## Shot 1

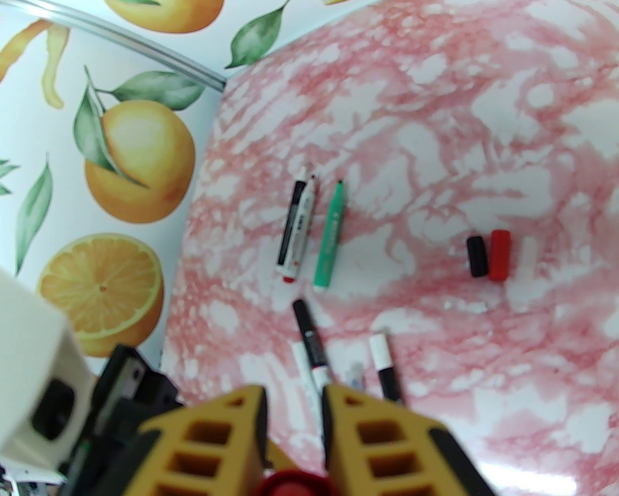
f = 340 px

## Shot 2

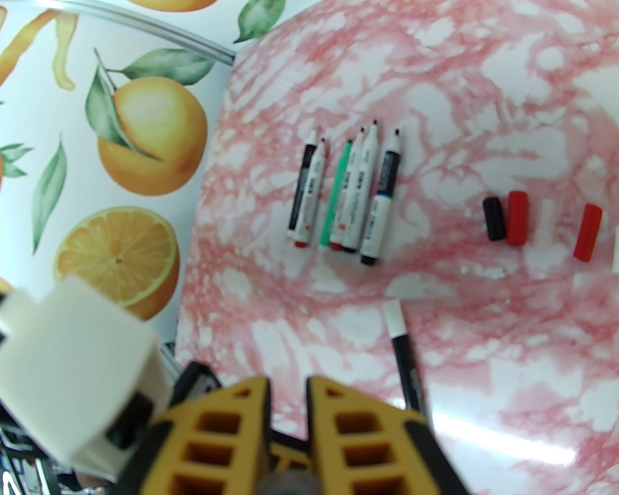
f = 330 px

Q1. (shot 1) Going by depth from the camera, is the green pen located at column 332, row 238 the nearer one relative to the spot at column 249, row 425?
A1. nope

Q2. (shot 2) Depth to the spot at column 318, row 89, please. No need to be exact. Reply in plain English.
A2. Close to 40 cm.

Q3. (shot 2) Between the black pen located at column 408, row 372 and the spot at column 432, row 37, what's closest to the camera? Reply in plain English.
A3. The black pen located at column 408, row 372 is in front.

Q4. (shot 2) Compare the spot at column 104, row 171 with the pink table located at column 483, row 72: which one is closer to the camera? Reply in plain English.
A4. It's the pink table located at column 483, row 72.

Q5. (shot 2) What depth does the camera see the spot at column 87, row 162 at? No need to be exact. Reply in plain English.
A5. About 56 cm from the camera.

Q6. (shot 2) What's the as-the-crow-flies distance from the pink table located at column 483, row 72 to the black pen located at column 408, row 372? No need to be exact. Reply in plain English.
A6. About 27 cm.

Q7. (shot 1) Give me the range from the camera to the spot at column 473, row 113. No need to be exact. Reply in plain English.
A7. About 27 cm.

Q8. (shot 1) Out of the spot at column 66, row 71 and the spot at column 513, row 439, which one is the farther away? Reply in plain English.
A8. The spot at column 66, row 71 is the farther one.

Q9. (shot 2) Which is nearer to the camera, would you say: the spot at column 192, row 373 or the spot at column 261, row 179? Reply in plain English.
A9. It looks like the spot at column 192, row 373 is nearer.

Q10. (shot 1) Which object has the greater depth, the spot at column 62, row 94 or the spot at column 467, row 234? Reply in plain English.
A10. the spot at column 62, row 94

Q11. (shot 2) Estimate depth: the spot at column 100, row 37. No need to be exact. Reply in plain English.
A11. Depth: 52 cm.

